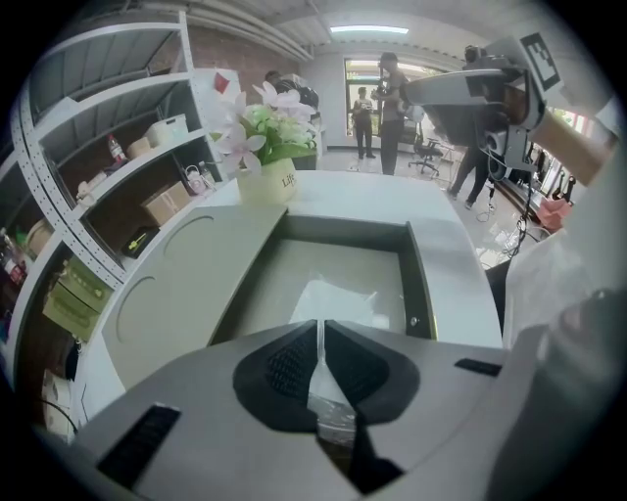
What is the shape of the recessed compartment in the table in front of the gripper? The recessed compartment is roughly rectangular.
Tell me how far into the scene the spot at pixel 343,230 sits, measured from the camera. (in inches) 6.7 inches from the camera.
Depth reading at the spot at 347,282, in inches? Roughly 5.9 inches.
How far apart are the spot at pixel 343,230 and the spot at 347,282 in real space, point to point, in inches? Looks like 2.3 inches.
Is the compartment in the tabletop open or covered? The compartment is open, with its interior visible.
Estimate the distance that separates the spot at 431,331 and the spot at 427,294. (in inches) I'd say 1.1 inches.
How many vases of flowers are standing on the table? One
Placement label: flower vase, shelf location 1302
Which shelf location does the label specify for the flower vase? Shelf location 1302
